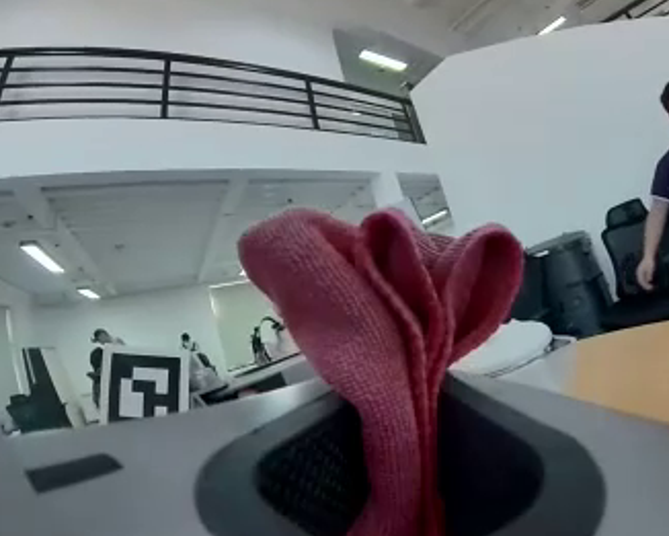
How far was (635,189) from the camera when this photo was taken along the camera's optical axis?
1.782 m

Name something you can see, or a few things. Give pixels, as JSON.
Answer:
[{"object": "cloth", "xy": [395, 337]}]

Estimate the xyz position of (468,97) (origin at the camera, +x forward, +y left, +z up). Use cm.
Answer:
(299.5, -149.6, 195.6)

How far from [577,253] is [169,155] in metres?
3.284

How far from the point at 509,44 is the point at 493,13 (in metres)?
3.954

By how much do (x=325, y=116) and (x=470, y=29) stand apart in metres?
4.857

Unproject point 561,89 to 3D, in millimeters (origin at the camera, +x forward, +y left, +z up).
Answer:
(2102, -2086, 1656)

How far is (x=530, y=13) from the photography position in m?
4.485

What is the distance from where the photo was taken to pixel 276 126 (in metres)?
2.795

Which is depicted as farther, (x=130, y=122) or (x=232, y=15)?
(x=232, y=15)

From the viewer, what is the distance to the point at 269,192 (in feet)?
11.940

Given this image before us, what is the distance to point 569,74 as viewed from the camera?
1998mm

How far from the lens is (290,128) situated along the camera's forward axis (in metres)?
2.866

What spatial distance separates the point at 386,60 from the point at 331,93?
2329 millimetres

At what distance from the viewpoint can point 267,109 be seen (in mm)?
2983

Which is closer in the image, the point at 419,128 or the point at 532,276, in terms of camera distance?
the point at 532,276

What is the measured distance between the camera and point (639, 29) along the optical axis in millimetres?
1344
